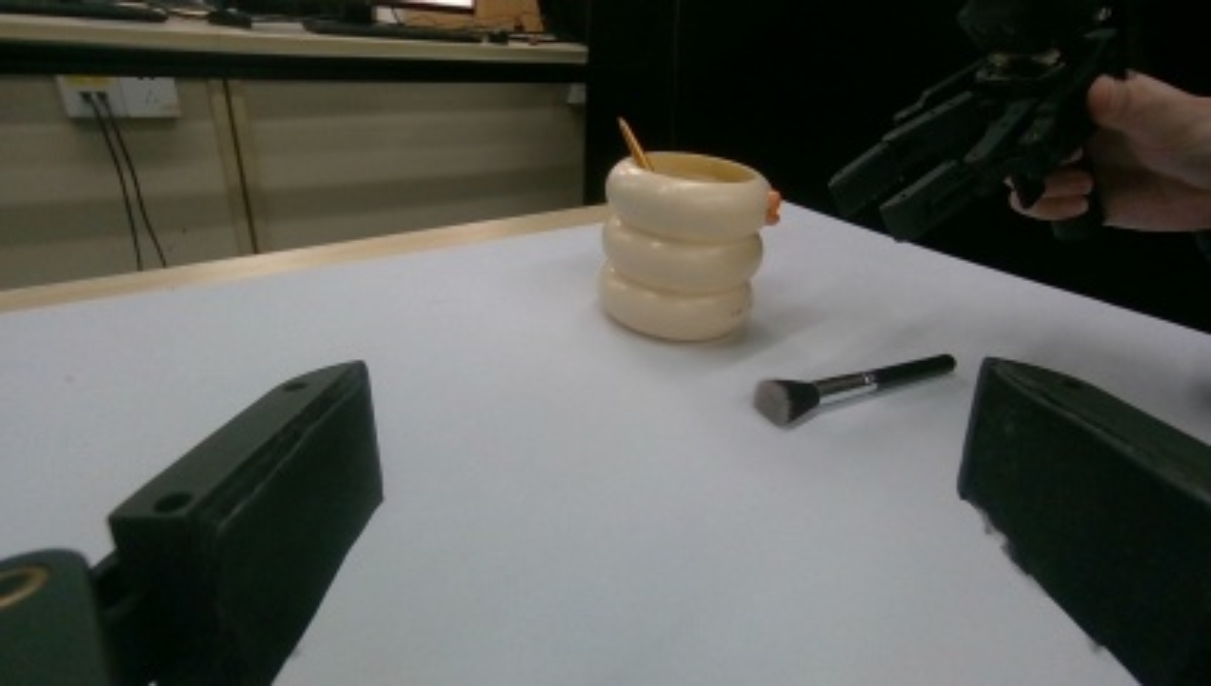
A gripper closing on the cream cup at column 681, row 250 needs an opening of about 4 in.
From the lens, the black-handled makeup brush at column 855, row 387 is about 13 in away.
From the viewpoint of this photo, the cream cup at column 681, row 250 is 14 in away.
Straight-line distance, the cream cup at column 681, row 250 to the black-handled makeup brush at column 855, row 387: 5 in.
